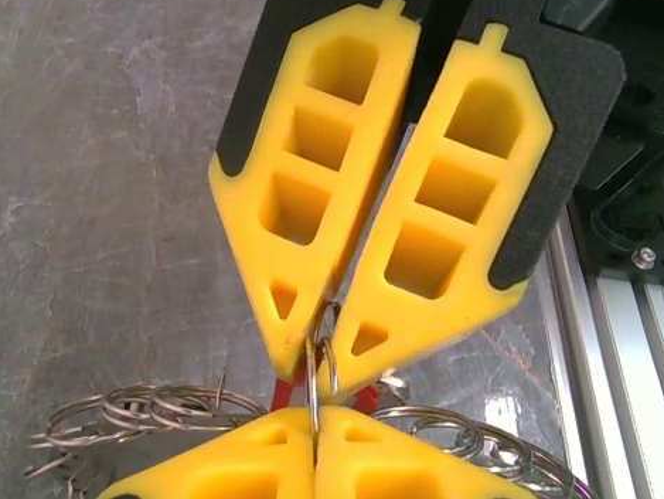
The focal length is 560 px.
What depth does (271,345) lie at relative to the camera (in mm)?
92

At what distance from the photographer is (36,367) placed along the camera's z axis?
0.28 meters

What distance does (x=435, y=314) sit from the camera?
0.09 metres

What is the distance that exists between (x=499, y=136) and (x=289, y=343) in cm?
4.9

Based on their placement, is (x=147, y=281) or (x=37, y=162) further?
(x=37, y=162)

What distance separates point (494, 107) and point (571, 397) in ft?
0.85

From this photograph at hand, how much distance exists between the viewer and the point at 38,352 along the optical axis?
287 millimetres

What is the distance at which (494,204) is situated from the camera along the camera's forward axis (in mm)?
87

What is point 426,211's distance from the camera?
0.290ft

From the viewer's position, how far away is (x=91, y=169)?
367 mm

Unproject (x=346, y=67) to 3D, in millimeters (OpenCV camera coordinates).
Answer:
(2, -32, 96)

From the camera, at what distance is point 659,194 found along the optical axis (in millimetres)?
393

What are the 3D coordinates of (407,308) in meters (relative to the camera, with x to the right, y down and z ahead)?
(0.012, 0.009, 0.089)

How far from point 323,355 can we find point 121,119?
360 mm

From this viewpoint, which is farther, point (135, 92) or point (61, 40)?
point (61, 40)

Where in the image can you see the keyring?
(145,410)

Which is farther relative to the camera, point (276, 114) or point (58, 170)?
point (58, 170)

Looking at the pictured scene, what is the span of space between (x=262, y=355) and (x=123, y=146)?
188 millimetres
